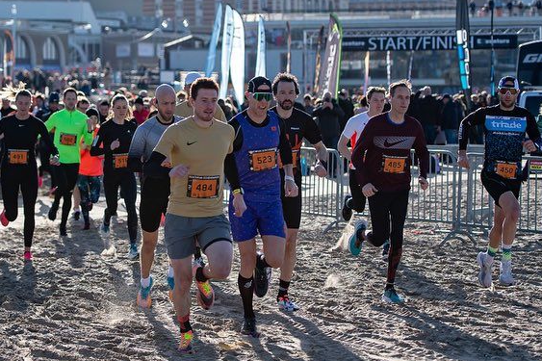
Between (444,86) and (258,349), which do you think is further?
(444,86)

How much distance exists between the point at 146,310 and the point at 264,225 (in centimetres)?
149

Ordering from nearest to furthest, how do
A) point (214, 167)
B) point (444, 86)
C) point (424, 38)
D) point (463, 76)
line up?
point (214, 167), point (463, 76), point (424, 38), point (444, 86)

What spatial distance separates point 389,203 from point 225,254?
7.71ft

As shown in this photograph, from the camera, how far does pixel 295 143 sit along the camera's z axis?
978 cm

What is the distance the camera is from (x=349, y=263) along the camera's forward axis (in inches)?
463

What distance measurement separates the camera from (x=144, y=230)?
8849mm

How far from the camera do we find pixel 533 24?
7240 cm

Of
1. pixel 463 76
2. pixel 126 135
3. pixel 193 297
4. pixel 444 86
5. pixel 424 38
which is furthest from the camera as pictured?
pixel 444 86

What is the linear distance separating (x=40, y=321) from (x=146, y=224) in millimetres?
1100

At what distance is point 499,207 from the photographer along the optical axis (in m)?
10.5

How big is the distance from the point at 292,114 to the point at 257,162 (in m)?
1.38

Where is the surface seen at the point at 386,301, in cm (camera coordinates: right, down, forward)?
(95, 100, 949)

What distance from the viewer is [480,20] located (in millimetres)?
74081

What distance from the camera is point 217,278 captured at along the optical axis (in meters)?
7.77

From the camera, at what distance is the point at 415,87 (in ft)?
184

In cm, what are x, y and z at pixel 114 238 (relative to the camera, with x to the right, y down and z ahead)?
(-187, 69, 1340)

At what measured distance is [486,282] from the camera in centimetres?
1021

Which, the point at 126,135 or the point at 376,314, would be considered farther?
the point at 126,135

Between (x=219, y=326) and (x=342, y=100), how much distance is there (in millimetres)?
16505

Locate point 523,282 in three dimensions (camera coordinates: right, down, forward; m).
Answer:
(2.32, 0.94, 10.62)

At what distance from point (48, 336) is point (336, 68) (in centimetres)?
1890

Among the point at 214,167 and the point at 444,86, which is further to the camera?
the point at 444,86
